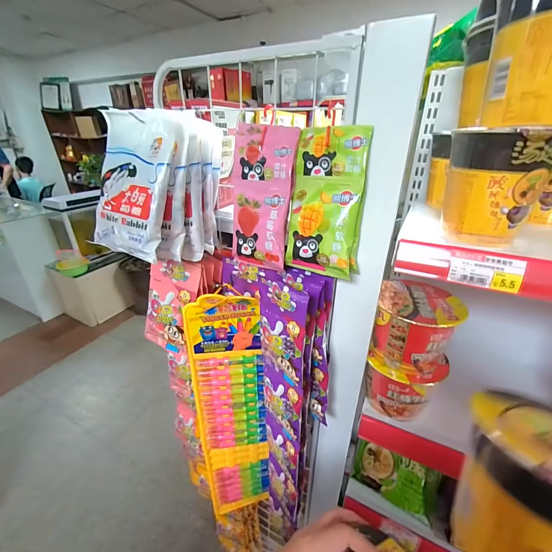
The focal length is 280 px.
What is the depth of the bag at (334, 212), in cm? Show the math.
Edges: (337, 126), (318, 273)
Real size: about 18.2 cm
Size in the image = sqrt((337 - 318)^2 + (273 - 126)^2) = 148 px
Depth = focal length * real size / size in the image = 280 * 18.2 / 148 = 34.4 cm
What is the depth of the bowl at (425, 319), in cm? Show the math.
Edges: (379, 293), (466, 319)
Real size: about 14.5 cm
Size in the image = sqrt((466 - 379)^2 + (319 - 293)^2) = 91 px
Depth = focal length * real size / size in the image = 280 * 14.5 / 91 = 44.6 cm
